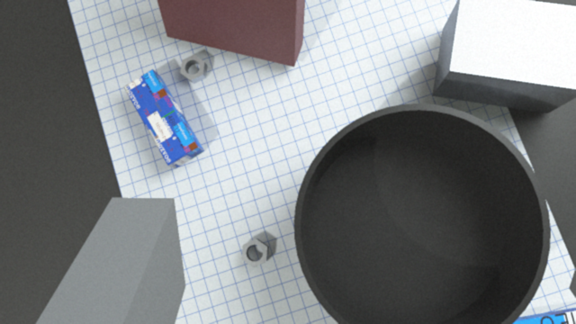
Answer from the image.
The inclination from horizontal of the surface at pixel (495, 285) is 90 deg.
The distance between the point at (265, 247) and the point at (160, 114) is 5 in.
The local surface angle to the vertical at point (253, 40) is 22 deg.
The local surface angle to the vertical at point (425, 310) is 90 deg.
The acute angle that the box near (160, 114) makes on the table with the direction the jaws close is 59 deg.
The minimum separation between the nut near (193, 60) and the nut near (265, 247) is 5 in.
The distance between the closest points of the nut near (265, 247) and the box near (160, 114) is 3 in.
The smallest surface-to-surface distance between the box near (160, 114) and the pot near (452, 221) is 4 in.
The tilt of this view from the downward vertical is 10 deg.
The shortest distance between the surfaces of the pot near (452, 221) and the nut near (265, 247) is 1 in.
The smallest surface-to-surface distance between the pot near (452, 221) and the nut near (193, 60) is 5 in.
